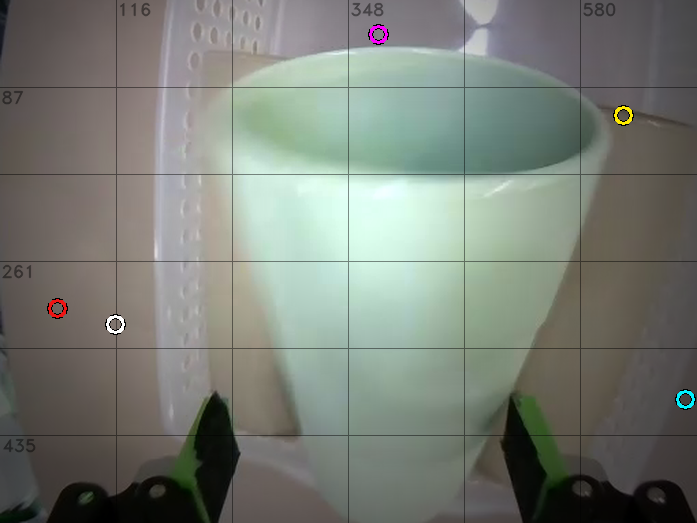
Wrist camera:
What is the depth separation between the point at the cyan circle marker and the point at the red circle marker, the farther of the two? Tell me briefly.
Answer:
About 7.6cm.
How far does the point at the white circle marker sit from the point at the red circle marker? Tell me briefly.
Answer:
~5.5cm
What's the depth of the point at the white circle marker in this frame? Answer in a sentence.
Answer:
I'd say 29.5cm.
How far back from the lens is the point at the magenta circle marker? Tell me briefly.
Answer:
Estimated at 22.7cm.
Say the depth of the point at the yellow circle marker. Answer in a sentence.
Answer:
Its depth is about 12.5cm.
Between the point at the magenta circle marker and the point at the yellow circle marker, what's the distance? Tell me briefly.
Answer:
About 14.0cm, straight-line.
